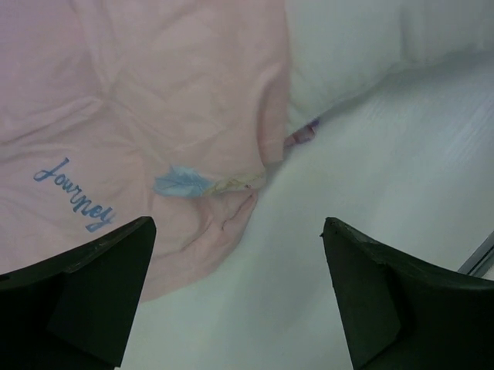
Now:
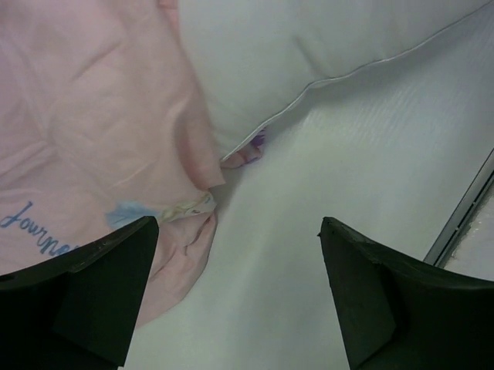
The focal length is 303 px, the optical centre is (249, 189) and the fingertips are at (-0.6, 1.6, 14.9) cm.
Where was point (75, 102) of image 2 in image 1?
[151, 56]
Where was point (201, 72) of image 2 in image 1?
[296, 37]
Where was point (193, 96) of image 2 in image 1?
[286, 63]
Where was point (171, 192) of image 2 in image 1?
[234, 163]
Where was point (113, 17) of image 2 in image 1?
out of view
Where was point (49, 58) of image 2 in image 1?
[131, 5]
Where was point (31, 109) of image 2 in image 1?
[95, 60]
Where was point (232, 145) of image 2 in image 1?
[299, 122]
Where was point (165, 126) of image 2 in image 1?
[252, 91]
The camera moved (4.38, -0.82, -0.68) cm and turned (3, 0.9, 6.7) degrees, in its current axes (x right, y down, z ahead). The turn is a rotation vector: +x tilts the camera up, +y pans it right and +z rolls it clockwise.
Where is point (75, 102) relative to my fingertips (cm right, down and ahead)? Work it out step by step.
In image 1: (151, 56)
Lens distortion: small
With the camera's turn undone = (151, 56) rotated by (-3, -0.9, -6.7) degrees = (134, 86)
Disparity in x = 134 − 75 = 59 px
Pixels from centre = 134 − 249 = -115 px
Depth = (focal length × move right − pixels from centre × move ahead) / disparity = (303 × 4.38 − (-115) × (-0.68)) / 59 = (1327.14 − 78.2) / 59 = 1248.94 / 59 = 21.2 cm
Right of the camera ≈ -12.3 cm
Down from the camera ≈ -6.2 cm
Offset = (right, down, depth) − fingertips = (-12.3, -6.2, 21.2) − (-0.6, 1.6, 14.9) = (-11.7, -7.8, 6.3) cm
Is that point where the fingertips would close? no
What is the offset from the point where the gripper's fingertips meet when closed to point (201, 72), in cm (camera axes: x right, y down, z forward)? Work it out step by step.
In image 1: (296, 37)
Lens distortion: small
With the camera's turn undone = (296, 37) rotated by (-3, -0.9, -6.7) degrees = (273, 53)
Disparity in x = 273 − 201 = 72 px
Pixels from centre = 273 − 249 = 24 px
Depth = (focal length × move right − pixels from centre × move ahead) / disparity = (303 × 4.38 − 24 × (-0.68)) / 72 = (1327.14 − (-16.32)) / 72 = 1343.46 / 72 = 18.7 cm
Right of the camera = (x − centre x) × depth / focal length = (201 − 249) × 18.7 / 303 = -3.0 cm
Down from the camera = (y − centre y) × depth / focal length = (72 − 189) × 18.7 / 303 = -7.2 cm
Offset = (right, down, depth) − fingertips = (-3.0, -7.2, 18.7) − (-0.6, 1.6, 14.9) = (-2.4, -8.8, 3.8) cm
Is that point where the fingertips would close? no
